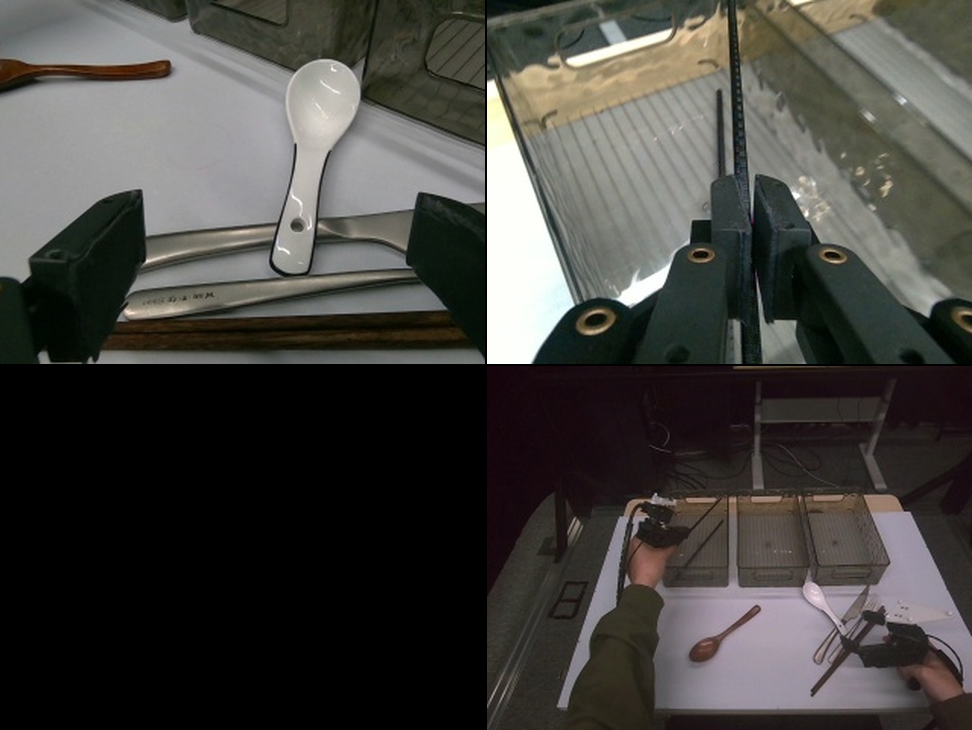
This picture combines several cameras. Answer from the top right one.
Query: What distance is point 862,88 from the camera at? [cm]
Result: Somewhere near 19.2 cm.
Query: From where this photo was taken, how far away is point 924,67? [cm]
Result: About 30.9 cm from the camera.
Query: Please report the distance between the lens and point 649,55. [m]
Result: Maybe 0.255 m.
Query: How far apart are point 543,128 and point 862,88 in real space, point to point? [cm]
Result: I get 21.8 cm.
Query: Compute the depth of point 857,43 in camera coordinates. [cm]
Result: About 32.0 cm from the camera.
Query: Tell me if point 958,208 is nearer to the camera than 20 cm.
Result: Yes.
